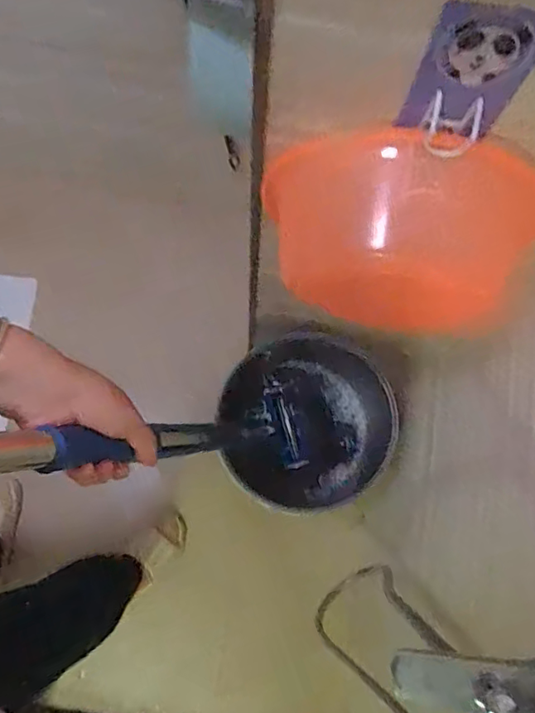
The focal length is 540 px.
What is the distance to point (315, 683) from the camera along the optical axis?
1171mm

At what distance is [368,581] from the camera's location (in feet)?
3.19

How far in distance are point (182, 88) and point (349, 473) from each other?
831 mm

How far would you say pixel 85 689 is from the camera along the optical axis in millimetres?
1184

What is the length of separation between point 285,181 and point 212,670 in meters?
1.14

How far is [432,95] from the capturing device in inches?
14.99

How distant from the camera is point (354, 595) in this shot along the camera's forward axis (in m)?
0.98

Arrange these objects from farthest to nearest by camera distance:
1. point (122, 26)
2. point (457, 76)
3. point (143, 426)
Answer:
point (122, 26) → point (143, 426) → point (457, 76)

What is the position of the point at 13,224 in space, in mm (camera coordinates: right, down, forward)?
(-733, -378, 1572)

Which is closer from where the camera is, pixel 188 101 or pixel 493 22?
pixel 493 22

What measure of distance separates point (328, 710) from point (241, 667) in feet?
0.69

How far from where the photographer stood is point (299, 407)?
1146 millimetres

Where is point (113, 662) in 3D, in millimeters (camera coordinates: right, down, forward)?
(-356, 706, 1219)

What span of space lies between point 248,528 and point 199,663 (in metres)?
0.32

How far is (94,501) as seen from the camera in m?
1.33

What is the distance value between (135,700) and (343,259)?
1.14m

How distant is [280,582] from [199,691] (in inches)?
11.68

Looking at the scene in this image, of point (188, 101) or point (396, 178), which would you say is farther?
point (188, 101)

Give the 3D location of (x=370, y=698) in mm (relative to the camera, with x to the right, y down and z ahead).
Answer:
(218, 724, 1127)

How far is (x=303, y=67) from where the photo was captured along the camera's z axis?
387mm

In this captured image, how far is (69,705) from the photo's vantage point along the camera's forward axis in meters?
1.16

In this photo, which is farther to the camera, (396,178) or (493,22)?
(396,178)

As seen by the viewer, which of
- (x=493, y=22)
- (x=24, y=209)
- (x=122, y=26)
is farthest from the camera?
(x=24, y=209)
